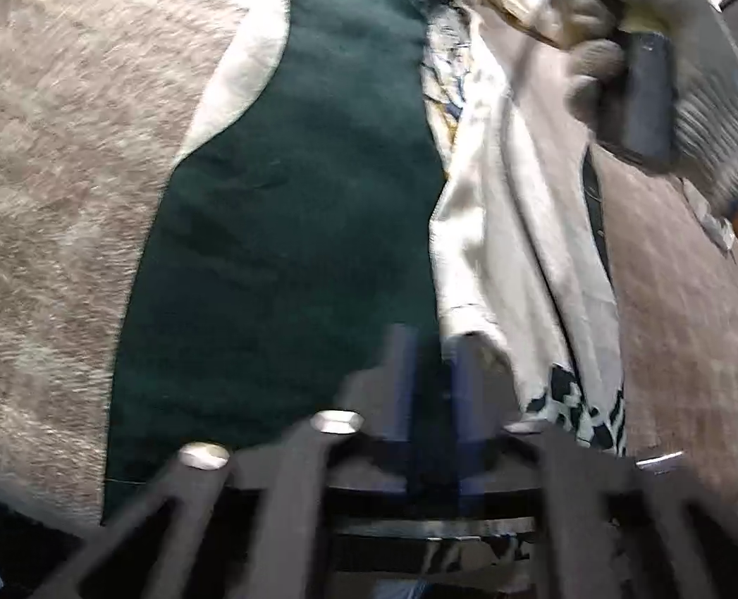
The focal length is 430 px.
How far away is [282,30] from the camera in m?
0.178

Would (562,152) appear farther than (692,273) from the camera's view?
No

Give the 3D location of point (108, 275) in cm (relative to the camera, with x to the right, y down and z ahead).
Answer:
(-8.2, -0.4, 11.8)

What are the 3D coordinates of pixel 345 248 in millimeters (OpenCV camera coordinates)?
(-9, -18, 156)

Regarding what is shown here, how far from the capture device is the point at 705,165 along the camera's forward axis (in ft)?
0.491

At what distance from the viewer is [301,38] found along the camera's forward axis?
0.184 meters

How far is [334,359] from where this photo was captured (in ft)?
0.455

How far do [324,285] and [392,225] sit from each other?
0.133 ft

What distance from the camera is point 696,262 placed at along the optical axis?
1.144 ft

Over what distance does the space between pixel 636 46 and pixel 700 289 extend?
293 millimetres

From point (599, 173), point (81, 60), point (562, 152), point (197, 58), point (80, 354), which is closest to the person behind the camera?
point (80, 354)

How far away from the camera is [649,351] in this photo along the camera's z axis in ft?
0.790

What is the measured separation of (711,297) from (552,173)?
272 mm

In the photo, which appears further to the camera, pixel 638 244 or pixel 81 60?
pixel 638 244

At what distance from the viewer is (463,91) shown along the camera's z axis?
0.735 ft

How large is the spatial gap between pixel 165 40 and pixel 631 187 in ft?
1.195

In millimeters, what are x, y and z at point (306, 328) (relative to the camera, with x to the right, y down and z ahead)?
(-20, 9, 139)

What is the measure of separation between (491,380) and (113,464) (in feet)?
0.345

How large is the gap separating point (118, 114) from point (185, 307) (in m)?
0.082

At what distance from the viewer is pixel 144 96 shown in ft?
0.469

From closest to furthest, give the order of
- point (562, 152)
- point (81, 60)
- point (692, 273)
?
point (81, 60), point (562, 152), point (692, 273)

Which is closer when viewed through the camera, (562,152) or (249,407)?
(249,407)

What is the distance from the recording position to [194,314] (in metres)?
0.124
